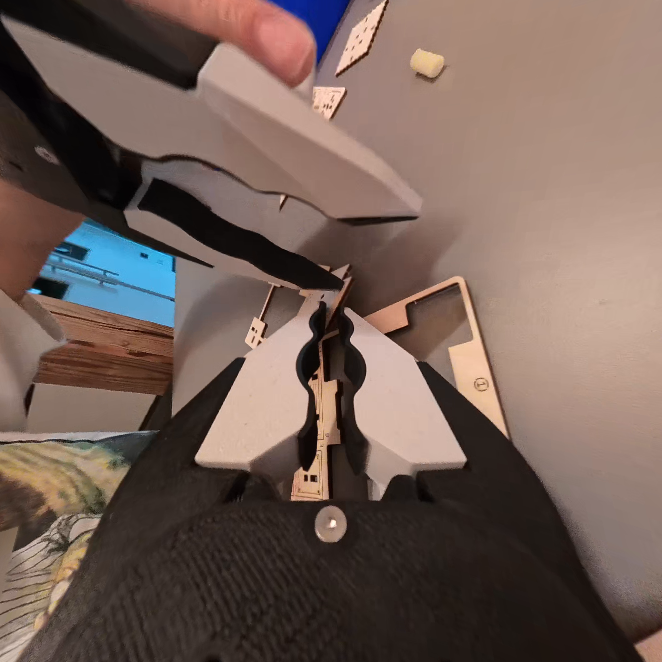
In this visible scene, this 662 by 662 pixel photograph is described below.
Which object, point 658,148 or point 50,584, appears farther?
point 50,584

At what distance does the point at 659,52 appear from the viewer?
0.09 metres

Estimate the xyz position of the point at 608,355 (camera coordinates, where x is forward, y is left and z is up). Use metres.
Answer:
(0.080, -0.080, -0.007)

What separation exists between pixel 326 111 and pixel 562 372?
0.29 metres

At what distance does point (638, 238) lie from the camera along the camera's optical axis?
0.08 m

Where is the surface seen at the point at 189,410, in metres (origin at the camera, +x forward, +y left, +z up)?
(0.076, 0.039, -0.022)

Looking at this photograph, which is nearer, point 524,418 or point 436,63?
point 524,418

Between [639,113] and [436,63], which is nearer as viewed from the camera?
[639,113]

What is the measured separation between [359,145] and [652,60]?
10.6cm

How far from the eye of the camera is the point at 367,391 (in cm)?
8.2

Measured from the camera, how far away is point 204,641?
0.04 m

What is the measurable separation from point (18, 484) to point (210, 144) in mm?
359

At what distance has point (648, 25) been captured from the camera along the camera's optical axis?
94 millimetres

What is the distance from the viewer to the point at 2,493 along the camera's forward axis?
0.24 metres

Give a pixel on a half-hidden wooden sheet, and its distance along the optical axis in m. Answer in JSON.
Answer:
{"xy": [324, 408], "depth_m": 0.156}

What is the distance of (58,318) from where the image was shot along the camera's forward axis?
2.466ft

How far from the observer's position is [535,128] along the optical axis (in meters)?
0.11

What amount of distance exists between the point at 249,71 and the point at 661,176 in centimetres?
11.9
